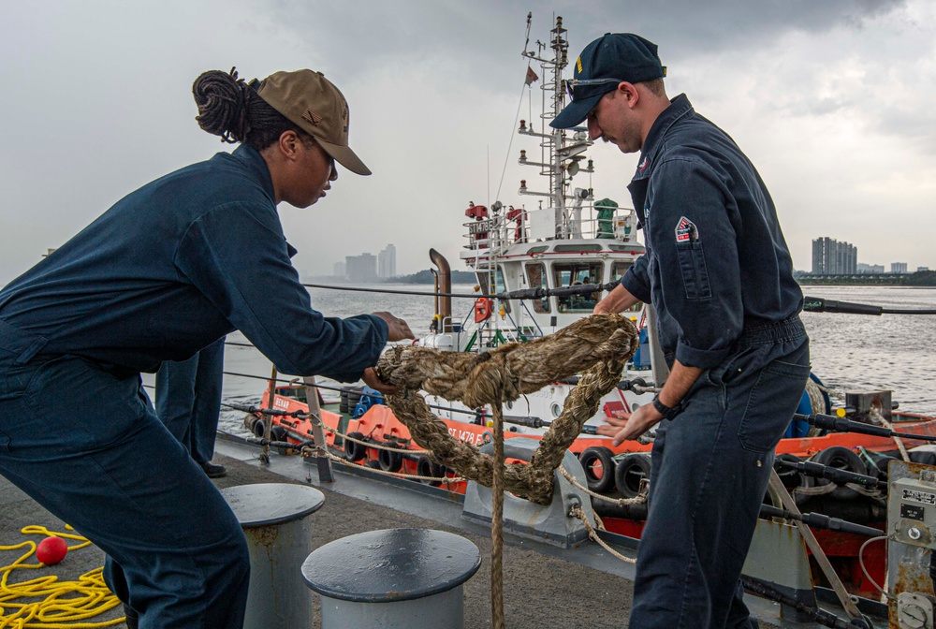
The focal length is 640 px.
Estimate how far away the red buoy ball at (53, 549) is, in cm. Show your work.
Edge pixels: (35, 551), (67, 551)
True size ≈ 16.3 cm
Size in pixels = 67 − 35 = 32 px
Depth = focal length × true size / size in pixels = 640 × 16.3 / 32 = 326.0 cm
